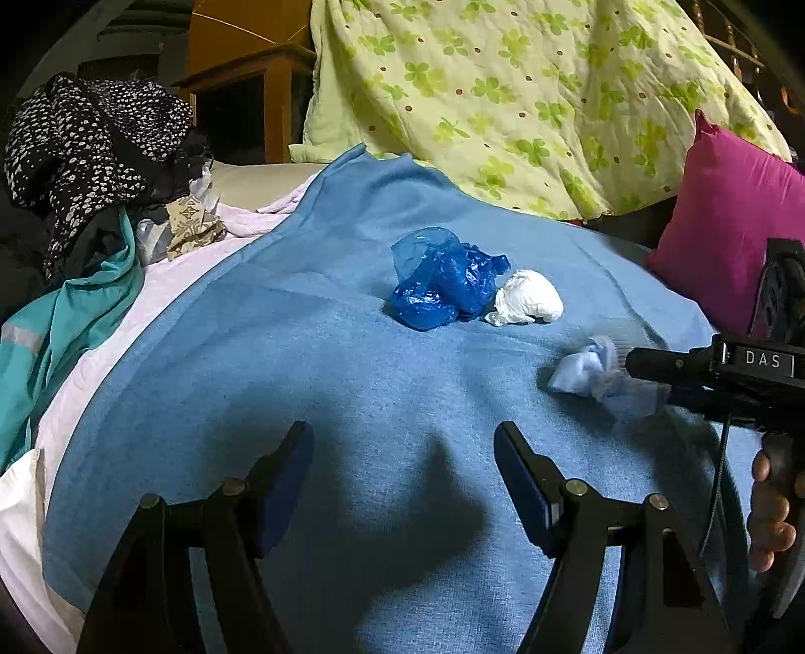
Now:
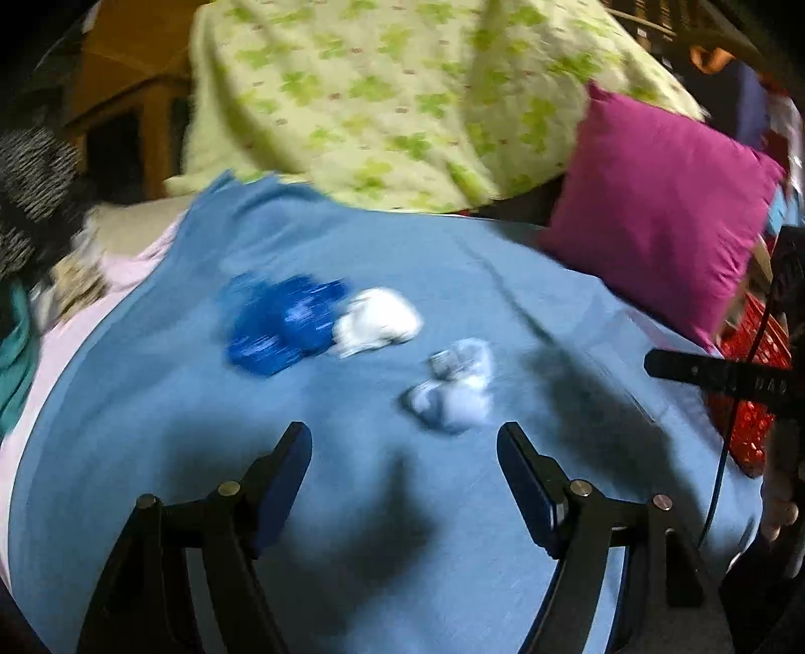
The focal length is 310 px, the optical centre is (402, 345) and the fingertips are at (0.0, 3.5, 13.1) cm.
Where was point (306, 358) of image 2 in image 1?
[460, 320]
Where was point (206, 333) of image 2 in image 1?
[354, 283]
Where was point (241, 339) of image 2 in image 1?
[410, 288]
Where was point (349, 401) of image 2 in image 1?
[503, 365]
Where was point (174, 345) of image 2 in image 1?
[319, 289]
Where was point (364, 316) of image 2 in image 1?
[517, 292]
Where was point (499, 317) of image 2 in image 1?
[621, 318]
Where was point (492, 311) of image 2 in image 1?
[615, 312]
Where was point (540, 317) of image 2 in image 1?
[653, 326]
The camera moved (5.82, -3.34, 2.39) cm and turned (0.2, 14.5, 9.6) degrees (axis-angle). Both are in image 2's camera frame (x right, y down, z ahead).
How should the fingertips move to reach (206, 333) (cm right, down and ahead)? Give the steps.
Same point in image 1: (354, 283)
Lens distortion: too large to triangulate
Depth by eye ≈ 25.2 cm
Right of the camera ≈ -18.7 cm
Down from the camera ≈ -1.2 cm
From the fingertips = (right, down, depth) - fingertips = (-18.7, -1.2, 25.2) - (0.0, 3.5, 13.1) = (-18.7, -4.7, 12.1) cm
Between the fingers? no
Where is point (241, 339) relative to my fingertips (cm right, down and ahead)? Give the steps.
Same point in image 1: (410, 288)
Lens distortion: too large to triangulate
Depth by eye ≈ 20.6 cm
Right of the camera ≈ -11.8 cm
Down from the camera ≈ -0.5 cm
From the fingertips = (right, down, depth) - fingertips = (-11.8, -0.5, 20.6) - (0.0, 3.5, 13.1) = (-11.8, -4.0, 7.5) cm
Between the fingers? no
